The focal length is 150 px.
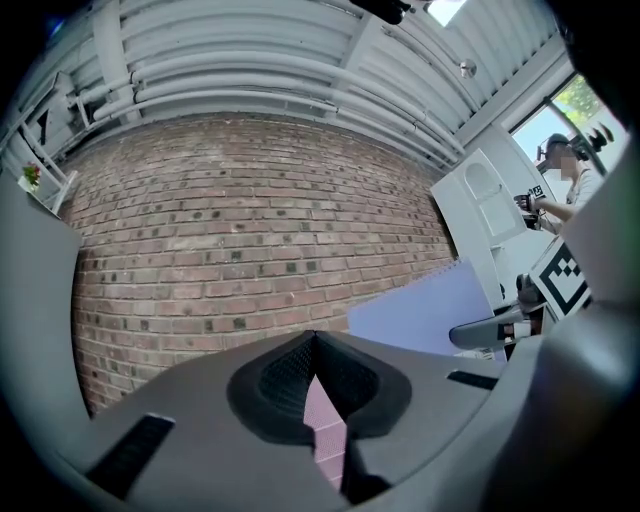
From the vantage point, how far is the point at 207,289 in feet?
1.433

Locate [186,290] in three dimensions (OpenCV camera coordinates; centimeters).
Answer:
(-44.9, 11.7, 41.0)

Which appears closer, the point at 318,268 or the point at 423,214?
the point at 318,268

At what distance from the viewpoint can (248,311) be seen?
1.510 feet

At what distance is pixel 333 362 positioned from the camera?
8.2 centimetres

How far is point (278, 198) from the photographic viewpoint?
63.3 centimetres

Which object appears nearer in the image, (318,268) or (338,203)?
(318,268)

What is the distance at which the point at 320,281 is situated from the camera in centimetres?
57.6

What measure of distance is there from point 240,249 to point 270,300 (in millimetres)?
215

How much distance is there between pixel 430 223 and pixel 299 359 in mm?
1304

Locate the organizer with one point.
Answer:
(325,425)

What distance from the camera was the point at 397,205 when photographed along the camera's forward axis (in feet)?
2.980

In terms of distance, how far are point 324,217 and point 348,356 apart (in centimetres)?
64.9

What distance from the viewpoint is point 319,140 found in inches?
34.90

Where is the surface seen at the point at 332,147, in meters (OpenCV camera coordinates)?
(0.093, -0.744, 0.900)

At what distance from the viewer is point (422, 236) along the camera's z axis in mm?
900

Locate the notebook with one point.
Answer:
[425,311]

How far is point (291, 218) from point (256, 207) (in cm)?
15.4

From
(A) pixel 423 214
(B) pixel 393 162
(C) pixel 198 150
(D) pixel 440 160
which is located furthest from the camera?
(D) pixel 440 160
